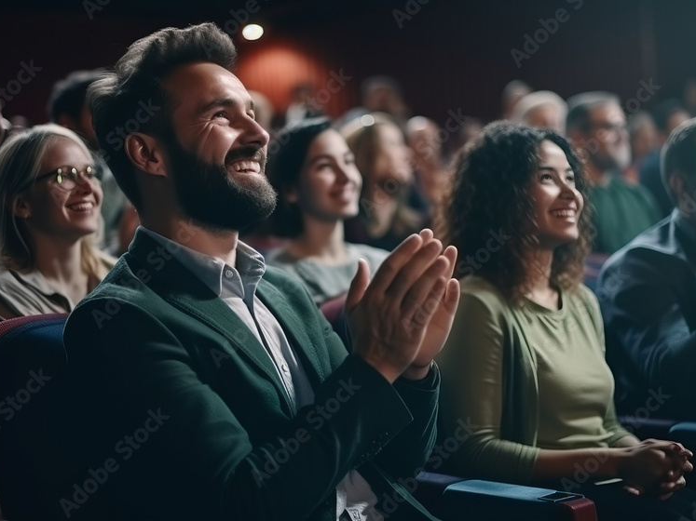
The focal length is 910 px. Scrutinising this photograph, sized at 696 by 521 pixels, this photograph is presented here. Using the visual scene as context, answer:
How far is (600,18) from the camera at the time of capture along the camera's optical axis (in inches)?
321

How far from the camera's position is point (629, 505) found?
163 cm

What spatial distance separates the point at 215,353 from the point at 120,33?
493cm

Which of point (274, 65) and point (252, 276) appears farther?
point (274, 65)

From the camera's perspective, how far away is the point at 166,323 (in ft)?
4.13

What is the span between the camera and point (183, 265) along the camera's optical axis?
52.8 inches

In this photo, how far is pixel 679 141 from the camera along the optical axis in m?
2.26

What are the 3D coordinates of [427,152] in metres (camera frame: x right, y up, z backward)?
(0.45, 0.61, -5.11)

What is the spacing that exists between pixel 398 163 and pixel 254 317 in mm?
2194

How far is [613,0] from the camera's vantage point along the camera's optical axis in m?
8.06

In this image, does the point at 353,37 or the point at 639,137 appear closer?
the point at 639,137

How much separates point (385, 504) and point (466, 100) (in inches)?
303

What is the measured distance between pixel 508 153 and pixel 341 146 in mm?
1027

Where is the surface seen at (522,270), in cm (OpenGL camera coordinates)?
(36, -2, -187)

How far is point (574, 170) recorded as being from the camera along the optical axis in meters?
2.01

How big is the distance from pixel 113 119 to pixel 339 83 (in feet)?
25.3

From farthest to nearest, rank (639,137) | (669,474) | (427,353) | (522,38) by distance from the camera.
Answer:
(522,38) → (639,137) → (669,474) → (427,353)

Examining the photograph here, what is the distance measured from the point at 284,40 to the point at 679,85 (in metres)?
3.74

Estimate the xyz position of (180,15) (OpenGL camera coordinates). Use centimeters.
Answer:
(-96, 141, -521)

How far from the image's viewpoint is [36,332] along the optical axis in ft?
4.64

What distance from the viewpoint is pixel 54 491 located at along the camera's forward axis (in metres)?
1.32

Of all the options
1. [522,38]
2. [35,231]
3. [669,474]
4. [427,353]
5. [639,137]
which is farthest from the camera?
[522,38]
